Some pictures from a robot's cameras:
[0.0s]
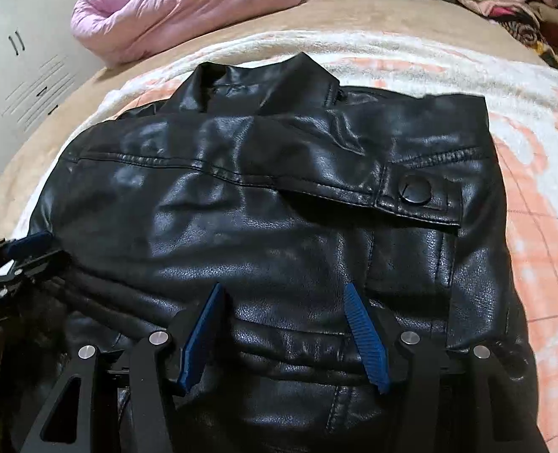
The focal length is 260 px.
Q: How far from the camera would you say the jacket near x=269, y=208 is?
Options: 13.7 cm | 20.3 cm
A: 13.7 cm
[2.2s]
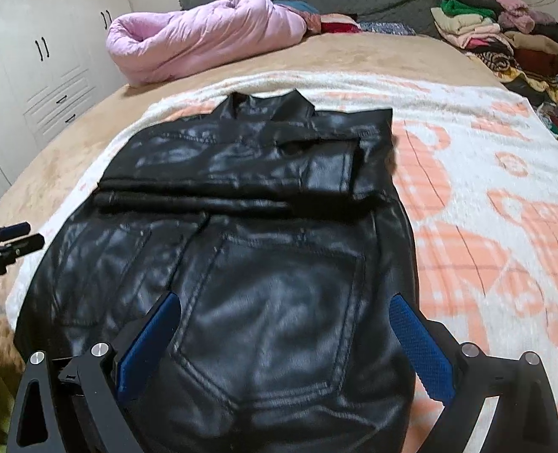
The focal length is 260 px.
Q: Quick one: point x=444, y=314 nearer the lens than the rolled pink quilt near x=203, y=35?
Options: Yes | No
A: Yes
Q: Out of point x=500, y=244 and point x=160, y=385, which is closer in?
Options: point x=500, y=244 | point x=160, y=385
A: point x=160, y=385
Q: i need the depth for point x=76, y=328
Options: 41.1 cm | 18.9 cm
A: 18.9 cm
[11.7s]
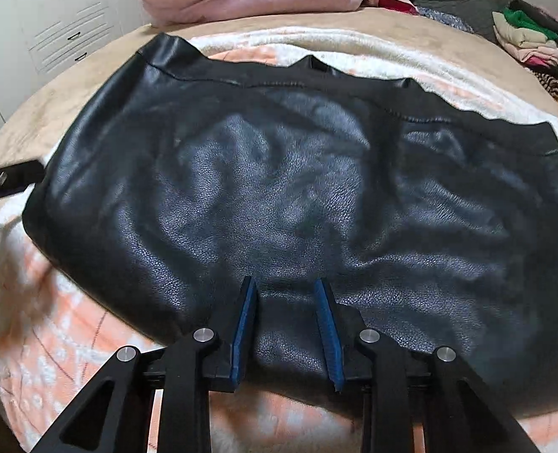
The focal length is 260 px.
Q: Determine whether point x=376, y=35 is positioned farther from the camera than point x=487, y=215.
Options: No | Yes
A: Yes
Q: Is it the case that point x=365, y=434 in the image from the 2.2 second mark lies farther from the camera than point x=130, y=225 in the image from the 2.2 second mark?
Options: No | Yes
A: No
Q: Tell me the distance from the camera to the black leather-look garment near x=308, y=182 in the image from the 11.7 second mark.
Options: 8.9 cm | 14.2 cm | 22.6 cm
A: 14.2 cm
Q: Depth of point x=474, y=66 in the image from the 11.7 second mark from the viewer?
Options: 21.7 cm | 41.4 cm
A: 41.4 cm
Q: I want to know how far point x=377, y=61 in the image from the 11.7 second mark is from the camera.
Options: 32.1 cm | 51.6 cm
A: 32.1 cm
